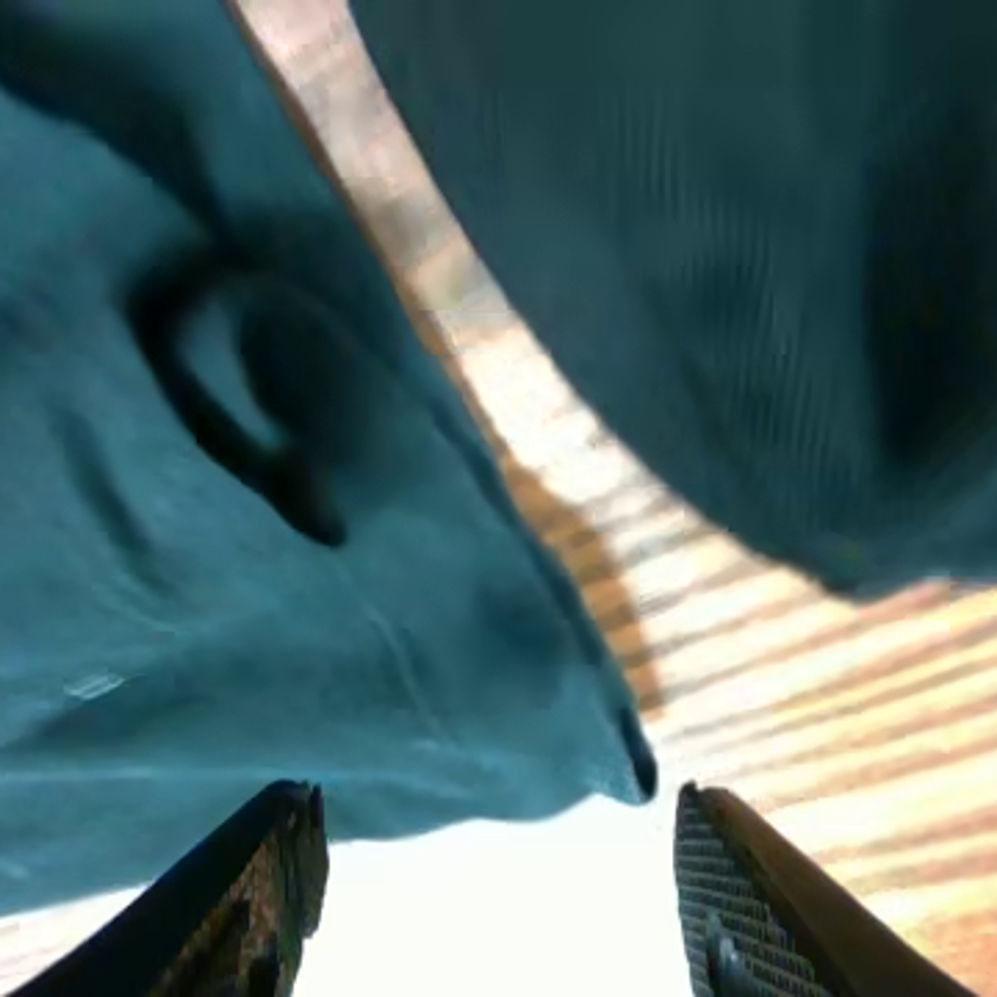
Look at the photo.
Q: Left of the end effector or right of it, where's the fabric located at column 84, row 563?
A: left
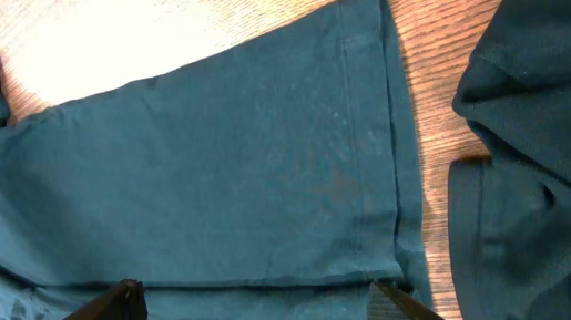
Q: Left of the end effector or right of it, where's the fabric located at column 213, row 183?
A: left
